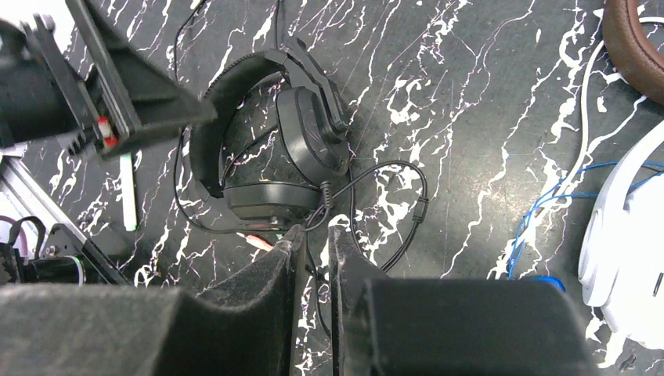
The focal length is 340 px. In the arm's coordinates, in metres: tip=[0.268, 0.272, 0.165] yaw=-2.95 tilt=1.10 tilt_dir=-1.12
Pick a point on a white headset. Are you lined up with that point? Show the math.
White headset: at (626, 227)
Going straight down, the gripper lands at: (402, 239)
Offset right in the image: about 0.132 m
Offset up in the image: about 0.002 m
Image right, in the arm's axes = (cos(yaw), sin(yaw)) = (cos(-2.95), sin(-2.95)) = (-0.982, -0.190)
Image up, in the arm's axes = (-sin(yaw), cos(yaw)) = (0.190, -0.982)
Move = offset right * image right + offset up * image up = 0.132 * (-0.982, -0.190) + 0.002 * (0.190, -0.982) = (-0.129, -0.027) m
Goal = tip + move = (0.268, 0.272) + (-0.129, -0.027) = (0.139, 0.245) m
Distance to move = sqrt((-0.129)^2 + (-0.027)^2) = 0.132 m
Lined up (within 0.02 m)? 0.132 >= 0.02, so no
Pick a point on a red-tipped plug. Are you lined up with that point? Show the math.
Red-tipped plug: at (257, 239)
Going straight down, the gripper lands at: (402, 239)
Offset right in the image: about -0.144 m
Offset up in the image: about 0.002 m
Image right, in the arm's axes = (cos(yaw), sin(yaw)) = (cos(-2.95), sin(-2.95)) = (-0.982, -0.190)
Image up, in the arm's axes = (-sin(yaw), cos(yaw)) = (0.190, -0.982)
Move = offset right * image right + offset up * image up = -0.144 * (-0.982, -0.190) + 0.002 * (0.190, -0.982) = (0.142, 0.025) m
Goal = tip + move = (0.268, 0.272) + (0.142, 0.025) = (0.410, 0.297) m
Distance to move = sqrt(0.142^2 + 0.025^2) = 0.144 m
Lined up (within 0.02 m)? 0.144 >= 0.02, so no
